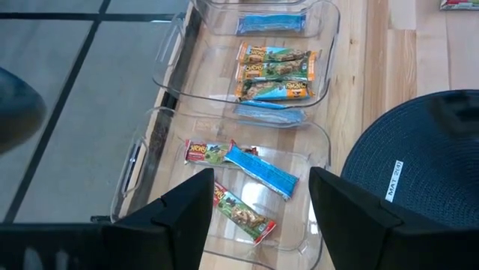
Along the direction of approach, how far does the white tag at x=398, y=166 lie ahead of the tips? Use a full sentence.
The gripper's remaining advance to be level with the white tag at x=398, y=166 is 21.6 cm.

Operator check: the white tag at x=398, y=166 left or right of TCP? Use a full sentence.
From the hand's current position, the white tag at x=398, y=166 is to the right.

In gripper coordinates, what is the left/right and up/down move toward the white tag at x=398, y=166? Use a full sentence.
It's 21.6 cm to the right and 10.2 cm down in the gripper's frame.

